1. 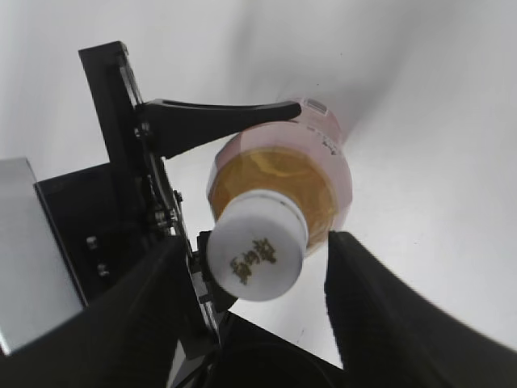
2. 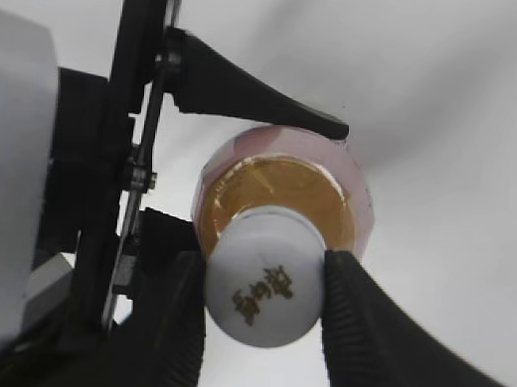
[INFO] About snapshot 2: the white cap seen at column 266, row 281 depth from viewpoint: 0.119 metres
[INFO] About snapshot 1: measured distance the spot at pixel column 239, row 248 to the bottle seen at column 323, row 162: 0.064 metres
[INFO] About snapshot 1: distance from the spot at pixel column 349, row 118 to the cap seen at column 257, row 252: 0.204 metres
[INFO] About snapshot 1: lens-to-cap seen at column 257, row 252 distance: 0.129 metres
